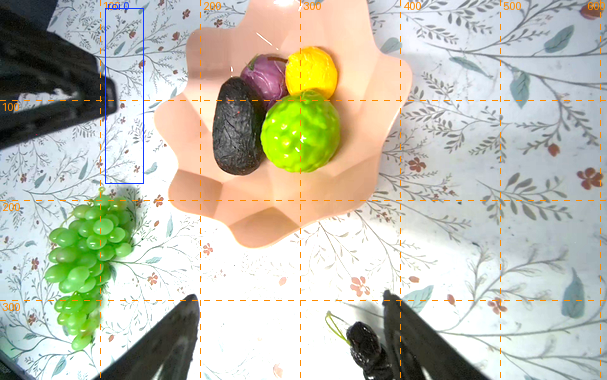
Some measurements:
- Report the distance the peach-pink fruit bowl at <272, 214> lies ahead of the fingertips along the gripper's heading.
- Roughly 11.4cm.
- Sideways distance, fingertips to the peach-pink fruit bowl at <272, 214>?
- Something like 1.8cm left.
